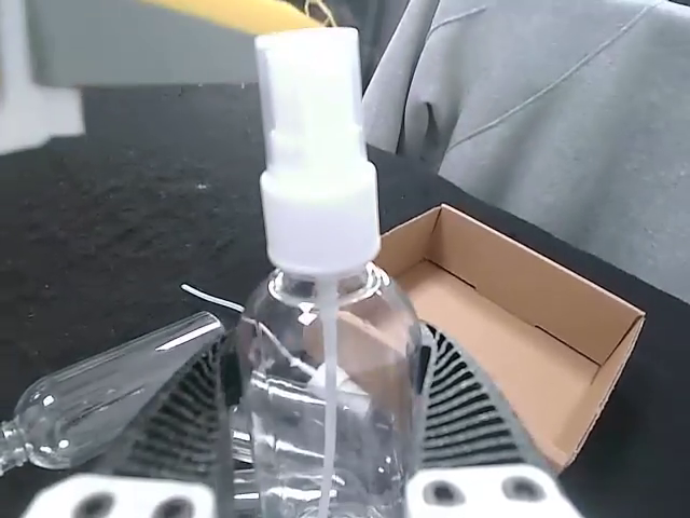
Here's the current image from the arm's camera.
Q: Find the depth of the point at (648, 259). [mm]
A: 587 mm
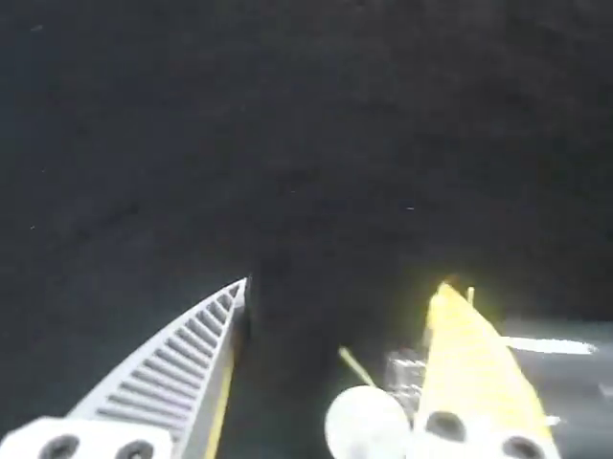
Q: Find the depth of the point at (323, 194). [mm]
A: 201 mm
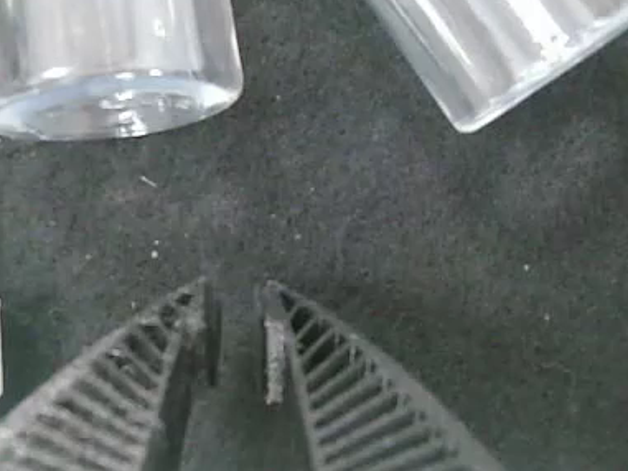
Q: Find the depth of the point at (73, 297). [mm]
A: 135 mm
